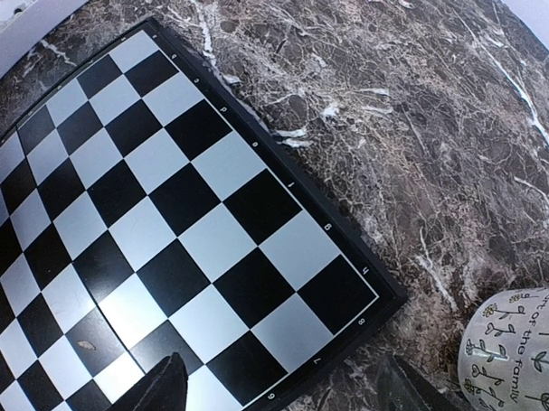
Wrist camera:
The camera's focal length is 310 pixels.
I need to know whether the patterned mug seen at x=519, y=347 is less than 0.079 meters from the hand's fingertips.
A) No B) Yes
A)
